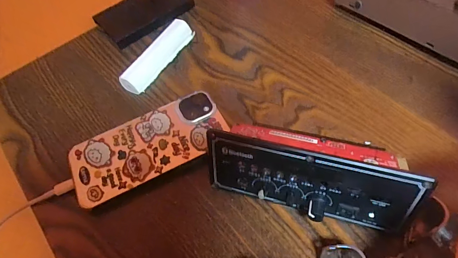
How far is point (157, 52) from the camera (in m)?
0.332
